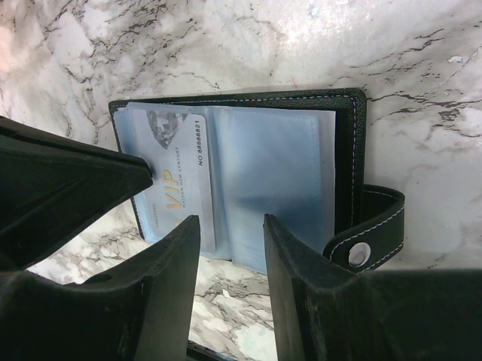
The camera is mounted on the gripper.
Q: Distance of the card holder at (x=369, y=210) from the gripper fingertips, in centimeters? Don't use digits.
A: Six centimetres
